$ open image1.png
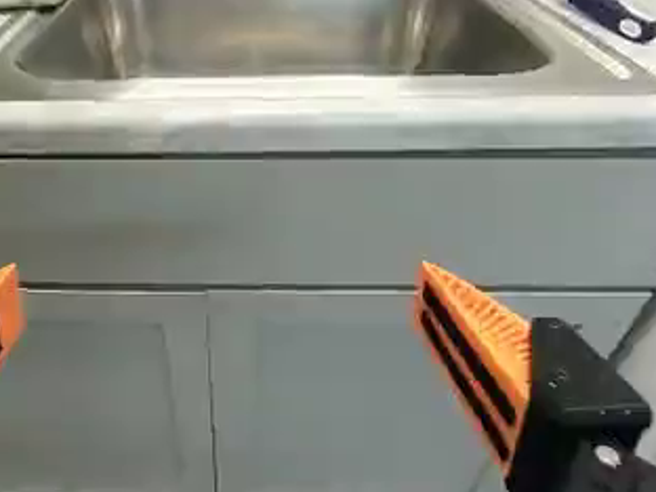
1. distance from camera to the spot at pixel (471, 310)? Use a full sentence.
Seen from the camera, the spot at pixel (471, 310) lies at a depth of 0.165 meters.
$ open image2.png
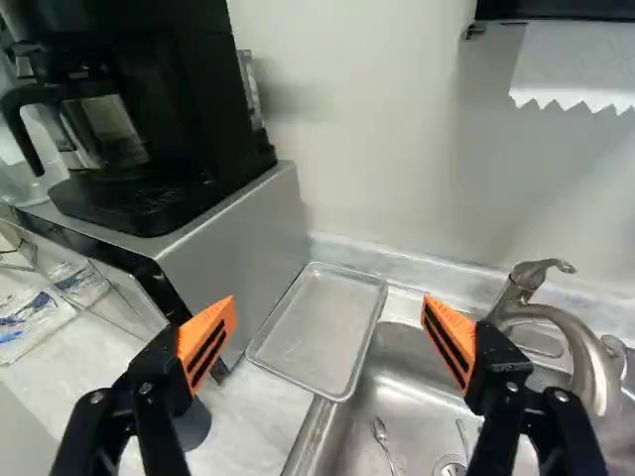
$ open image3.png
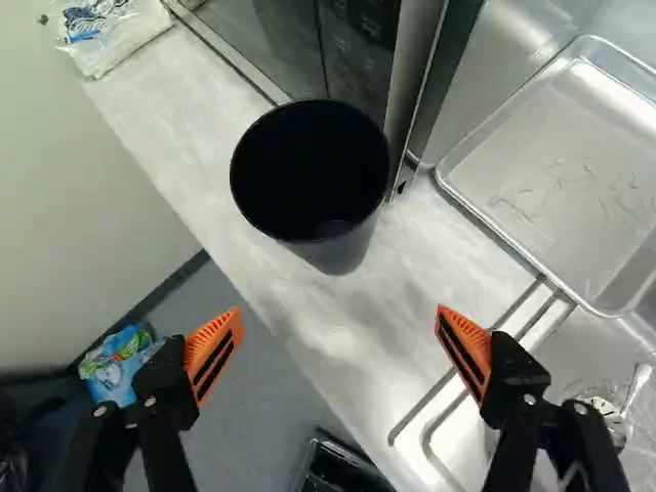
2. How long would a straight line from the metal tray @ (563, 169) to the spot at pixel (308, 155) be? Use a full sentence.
The distance from the metal tray @ (563, 169) to the spot at pixel (308, 155) is 0.318 meters.
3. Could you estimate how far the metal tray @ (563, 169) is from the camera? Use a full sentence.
From the look of it, the metal tray @ (563, 169) is 0.290 meters from the camera.
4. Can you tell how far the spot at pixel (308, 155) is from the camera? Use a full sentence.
The picture puts the spot at pixel (308, 155) at a depth of 0.178 meters.
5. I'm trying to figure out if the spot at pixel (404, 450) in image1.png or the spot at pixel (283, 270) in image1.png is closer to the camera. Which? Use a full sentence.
Comparing how far the spot at pixel (404, 450) in image1.png and the spot at pixel (283, 270) in image1.png are from the camera, the nearer is the spot at pixel (283, 270) in image1.png.
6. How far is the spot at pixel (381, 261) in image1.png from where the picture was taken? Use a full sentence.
The spot at pixel (381, 261) in image1.png has a depth from the camera of 0.509 meters.
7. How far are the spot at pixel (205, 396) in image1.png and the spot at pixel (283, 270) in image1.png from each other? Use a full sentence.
The distance separating the spot at pixel (205, 396) in image1.png and the spot at pixel (283, 270) in image1.png is roughly 0.242 meters.
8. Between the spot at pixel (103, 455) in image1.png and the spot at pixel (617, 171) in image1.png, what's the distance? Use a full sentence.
In the real scene, the spot at pixel (103, 455) in image1.png and the spot at pixel (617, 171) in image1.png are separated by 0.722 meters, point to point.
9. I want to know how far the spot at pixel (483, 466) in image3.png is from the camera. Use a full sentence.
From where the picture was taken, the spot at pixel (483, 466) in image3.png is about 0.228 meters away.
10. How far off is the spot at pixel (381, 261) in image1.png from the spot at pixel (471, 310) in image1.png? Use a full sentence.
The spot at pixel (471, 310) in image1.png and the spot at pixel (381, 261) in image1.png are 0.344 meters apart.
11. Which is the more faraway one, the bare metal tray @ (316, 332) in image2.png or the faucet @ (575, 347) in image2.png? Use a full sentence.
Of the bare metal tray @ (316, 332) in image2.png and the faucet @ (575, 347) in image2.png, the camera is farther from the bare metal tray.
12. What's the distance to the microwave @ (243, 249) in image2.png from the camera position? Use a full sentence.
The range from the camera to the microwave @ (243, 249) in image2.png is 0.423 meters.
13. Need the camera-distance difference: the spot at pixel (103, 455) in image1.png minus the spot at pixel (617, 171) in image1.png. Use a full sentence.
The depth gap between the spot at pixel (617, 171) in image1.png and the farther spot at pixel (103, 455) in image1.png is 0.261 meters.
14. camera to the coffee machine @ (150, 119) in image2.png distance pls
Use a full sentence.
The range from the camera to the coffee machine @ (150, 119) in image2.png is 0.324 meters.
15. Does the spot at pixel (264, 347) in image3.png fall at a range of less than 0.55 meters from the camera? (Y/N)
N.
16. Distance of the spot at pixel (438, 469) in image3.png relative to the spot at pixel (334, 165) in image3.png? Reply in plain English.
Straight-line distance, the spot at pixel (334, 165) in image3.png to the spot at pixel (438, 469) in image3.png: 0.293 meters.
